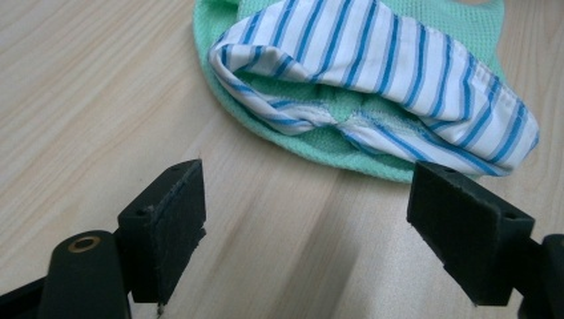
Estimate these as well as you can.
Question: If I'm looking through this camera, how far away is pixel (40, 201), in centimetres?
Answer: 12.7 centimetres

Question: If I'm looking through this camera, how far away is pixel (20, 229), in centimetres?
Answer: 12.2 centimetres

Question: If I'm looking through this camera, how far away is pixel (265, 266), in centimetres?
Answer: 12.3 centimetres

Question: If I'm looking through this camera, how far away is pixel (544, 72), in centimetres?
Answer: 17.8 centimetres

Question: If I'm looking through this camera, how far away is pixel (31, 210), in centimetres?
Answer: 12.6 centimetres

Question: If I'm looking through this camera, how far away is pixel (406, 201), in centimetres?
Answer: 13.9 centimetres

